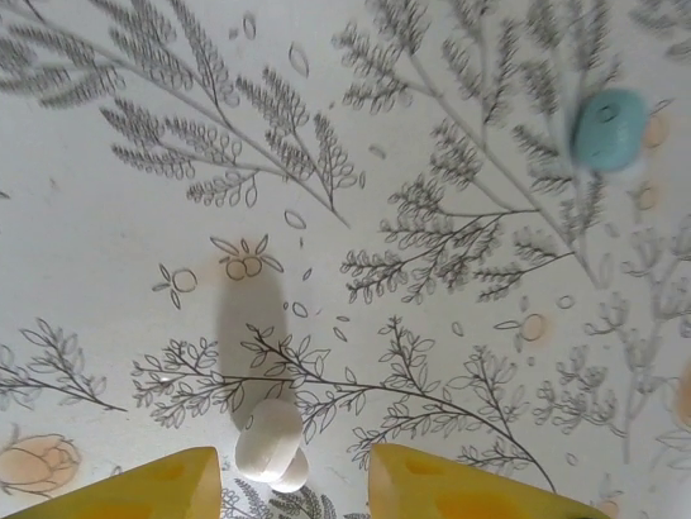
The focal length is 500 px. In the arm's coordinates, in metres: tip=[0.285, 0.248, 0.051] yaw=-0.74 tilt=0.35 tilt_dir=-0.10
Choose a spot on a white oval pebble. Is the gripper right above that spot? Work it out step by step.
White oval pebble: pixel (267, 443)
Going straight down, the gripper lands at: (250, 384)
Gap right in the picture ~ 0.001 m
Gap up in the picture ~ -0.011 m
Picture right, in the arm's axes = (cos(yaw), sin(yaw)) = (cos(-0.74), sin(-0.74)) = (0.738, -0.674)
Picture up, in the arm's axes = (-sin(yaw), cos(yaw)) = (0.674, 0.738)
Move = gap right * picture right + gap up * picture up = 0.001 * (0.738, -0.674) + (-0.011) * (0.674, 0.738) = (-0.007, -0.009) m
New position = tip + move = (0.285, 0.248) + (-0.007, -0.009) = (0.278, 0.239) m
Length of the move = sqrt((-0.007)**2 + (-0.009)**2) = 0.011 m
Lined up (within 0.02 m)? 0.011 < 0.02, so yes
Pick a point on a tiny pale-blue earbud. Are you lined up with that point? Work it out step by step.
Tiny pale-blue earbud: pixel (613, 118)
Going straight down, the gripper lands at: (250, 384)
Gap right in the picture ~ 0.098 m
Gap up in the picture ~ 0.068 m
Picture right, in the arm's axes = (cos(yaw), sin(yaw)) = (cos(-0.74), sin(-0.74)) = (0.738, -0.674)
Picture up, in the arm's axes = (-sin(yaw), cos(yaw)) = (0.674, 0.738)
Move = gap right * picture right + gap up * picture up = 0.098 * (0.738, -0.674) + 0.068 * (0.674, 0.738) = (0.118, -0.016) m
New position = tip + move = (0.285, 0.248) + (0.118, -0.016) = (0.403, 0.232) m
Length of the move = sqrt(0.118**2 + (-0.016)**2) = 0.119 m
Lined up (within 0.02 m)? 0.119 >= 0.02, so no
